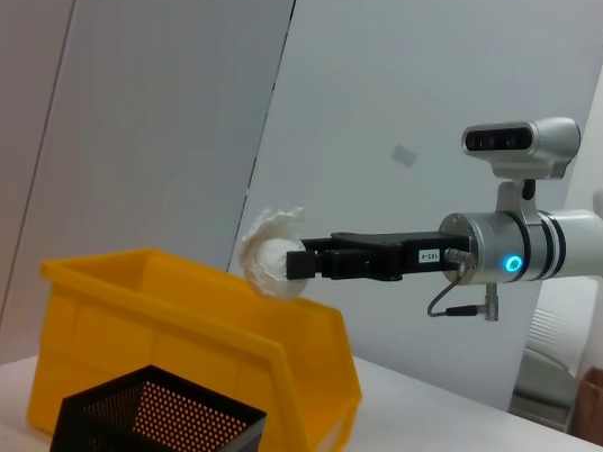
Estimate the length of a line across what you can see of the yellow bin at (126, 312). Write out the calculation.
Real size ≈ 23.2 cm
Edge pixels: (43, 336), (352, 363)
Size in the image = sqrt((352 - 43)^2 + (363 - 336)^2) = 310 px
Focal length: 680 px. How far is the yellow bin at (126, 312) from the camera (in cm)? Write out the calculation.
Depth = focal length * real size / size in the image = 680 * 23.2 / 310 = 50.9 cm
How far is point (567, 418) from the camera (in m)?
2.37
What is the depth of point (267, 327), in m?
0.57
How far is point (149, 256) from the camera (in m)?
0.60
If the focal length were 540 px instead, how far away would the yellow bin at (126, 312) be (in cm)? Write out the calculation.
Depth = focal length * real size / size in the image = 540 * 23.2 / 310 = 40.4 cm
